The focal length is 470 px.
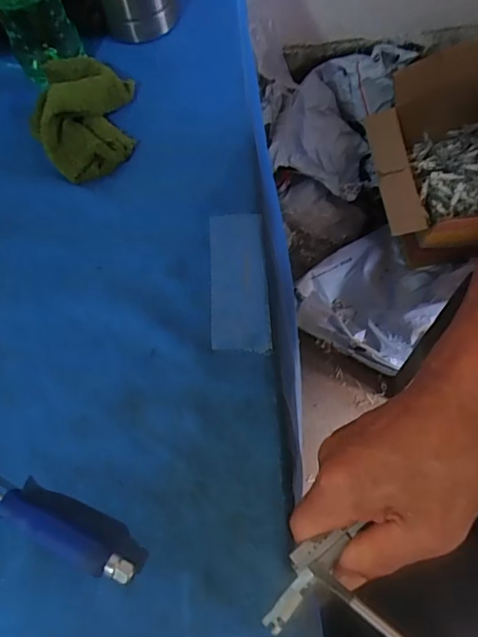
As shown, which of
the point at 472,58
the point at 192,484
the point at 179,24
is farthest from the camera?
the point at 472,58

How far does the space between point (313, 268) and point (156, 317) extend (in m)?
0.73

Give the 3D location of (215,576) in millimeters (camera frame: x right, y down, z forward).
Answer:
(-14, 147, 271)

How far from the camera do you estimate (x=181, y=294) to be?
347mm

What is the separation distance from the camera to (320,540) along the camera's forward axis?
0.27 m

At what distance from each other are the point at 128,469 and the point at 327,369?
2.366ft

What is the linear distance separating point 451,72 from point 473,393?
86.7 cm

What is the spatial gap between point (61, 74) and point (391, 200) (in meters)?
0.70

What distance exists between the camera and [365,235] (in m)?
1.03

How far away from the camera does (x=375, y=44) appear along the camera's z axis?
0.92 meters

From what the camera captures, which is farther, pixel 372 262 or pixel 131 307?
pixel 372 262

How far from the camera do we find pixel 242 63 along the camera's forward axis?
0.44m

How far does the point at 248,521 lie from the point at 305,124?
84.5 centimetres

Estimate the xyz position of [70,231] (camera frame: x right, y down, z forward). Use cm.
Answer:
(-13.5, -6.9, 37.8)

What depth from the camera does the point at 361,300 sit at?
0.99 meters

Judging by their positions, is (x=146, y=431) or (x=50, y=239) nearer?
(x=146, y=431)

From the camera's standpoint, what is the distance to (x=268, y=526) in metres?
0.28

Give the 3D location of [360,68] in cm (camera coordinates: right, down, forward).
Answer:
(23.6, -48.6, 92.3)

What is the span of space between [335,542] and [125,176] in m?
0.31

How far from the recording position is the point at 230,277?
0.35 meters

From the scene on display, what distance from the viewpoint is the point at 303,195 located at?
1000 mm

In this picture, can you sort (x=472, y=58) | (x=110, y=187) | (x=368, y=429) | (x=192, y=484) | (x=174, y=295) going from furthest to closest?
(x=472, y=58)
(x=110, y=187)
(x=174, y=295)
(x=192, y=484)
(x=368, y=429)

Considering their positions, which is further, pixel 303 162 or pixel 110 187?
pixel 303 162
